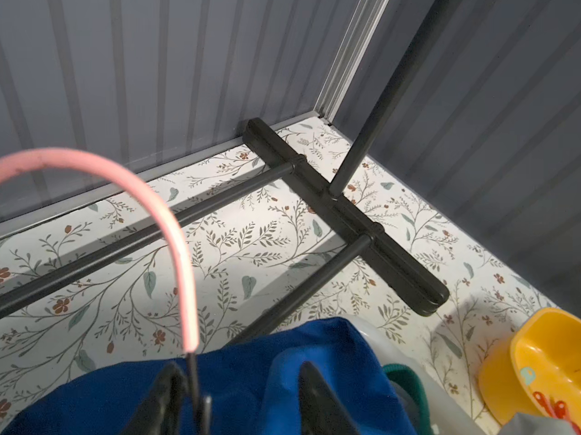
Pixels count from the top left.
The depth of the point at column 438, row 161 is 0.65 meters.
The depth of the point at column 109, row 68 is 0.31 meters.
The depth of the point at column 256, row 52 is 0.47 meters.
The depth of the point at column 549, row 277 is 0.61 meters.
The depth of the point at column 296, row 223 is 0.48 meters.
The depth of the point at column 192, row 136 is 0.49 meters.
